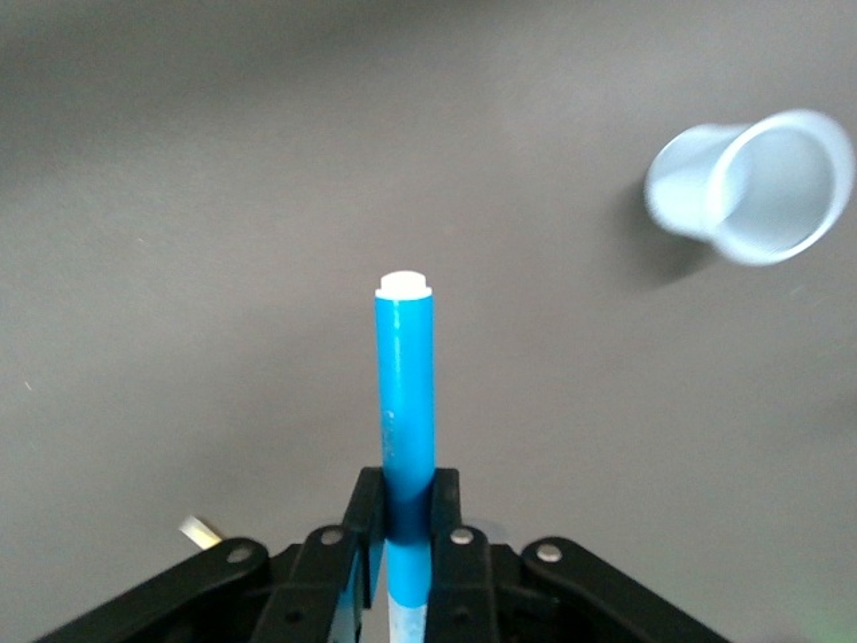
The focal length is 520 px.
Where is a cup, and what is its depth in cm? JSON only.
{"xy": [757, 190], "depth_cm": 39.0}
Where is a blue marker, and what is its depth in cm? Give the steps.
Position in the image: (403, 298)
Edges: (384, 457), (434, 456)
Size in the image = √((434 − 384)² + (457 − 456)²) = 50 px
True size ≈ 1.4 cm
Depth = focal length × true size ÷ size in the image = 520 × 1.4 ÷ 50 = 14.6 cm
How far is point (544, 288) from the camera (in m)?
0.43
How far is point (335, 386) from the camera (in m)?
0.45
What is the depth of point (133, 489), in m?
0.47
